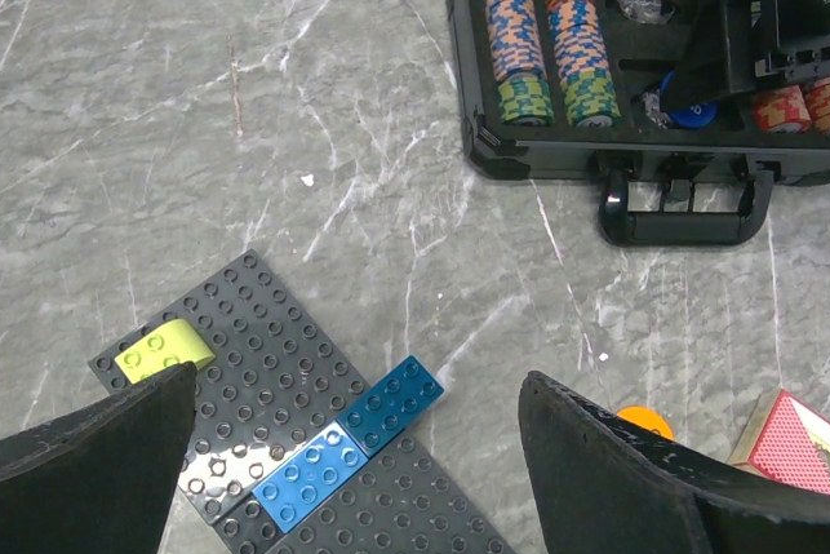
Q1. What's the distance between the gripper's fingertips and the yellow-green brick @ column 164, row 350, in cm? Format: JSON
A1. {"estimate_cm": 22.2}

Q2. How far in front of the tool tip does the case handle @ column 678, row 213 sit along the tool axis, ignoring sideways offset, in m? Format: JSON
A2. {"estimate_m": 0.250}

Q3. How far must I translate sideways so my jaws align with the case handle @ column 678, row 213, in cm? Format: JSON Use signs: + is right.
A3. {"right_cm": 23.5}

